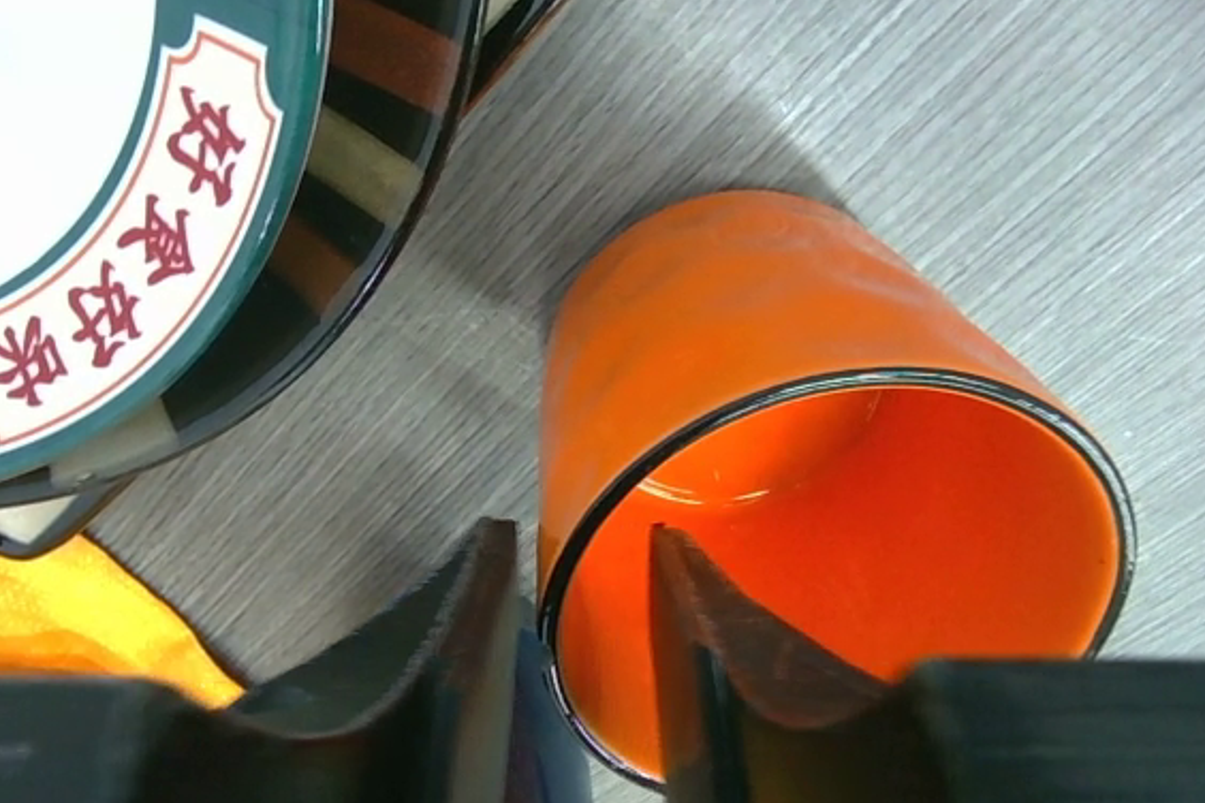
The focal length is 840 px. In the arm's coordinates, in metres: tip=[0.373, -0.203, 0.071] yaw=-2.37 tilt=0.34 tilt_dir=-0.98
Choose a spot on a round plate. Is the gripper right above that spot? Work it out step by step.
Round plate: at (116, 116)
Going straight down, the gripper lands at: (581, 534)
Error right in the picture ≈ -0.070 m
Error up in the picture ≈ 0.068 m
Picture right, in the arm's axes = (cos(yaw), sin(yaw)) = (cos(-2.37), sin(-2.37)) = (-0.717, -0.697)
Picture up, in the arm's axes = (-sin(yaw), cos(yaw)) = (0.697, -0.717)
Move = error right × picture right + error up × picture up = -0.070 × (-0.717, -0.697) + 0.068 × (0.697, -0.717) = (0.098, 0.000) m
New position = tip + move = (0.373, -0.203) + (0.098, 0.000) = (0.471, -0.203) m
Distance to move = √(0.098² + 0.000²) = 0.098 m
Lined up (within 0.02 m)? 0.098 ≥ 0.02, so no
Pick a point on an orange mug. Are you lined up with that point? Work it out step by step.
Orange mug: at (765, 389)
Going straight down, the gripper lands at: (581, 534)
Error right in the picture ≈ 0.020 m
Error up in the picture ≈ 0.045 m
Picture right, in the arm's axes = (cos(yaw), sin(yaw)) = (cos(-2.37), sin(-2.37)) = (-0.717, -0.697)
Picture up, in the arm's axes = (-sin(yaw), cos(yaw)) = (0.697, -0.717)
Move = error right × picture right + error up × picture up = 0.020 × (-0.717, -0.697) + 0.045 × (0.697, -0.717) = (0.017, -0.046) m
New position = tip + move = (0.373, -0.203) + (0.017, -0.046) = (0.390, -0.249) m
Distance to move = √(0.017² + (-0.046)²) = 0.049 m
Lined up (within 0.02 m)? 0.049 ≥ 0.02, so no
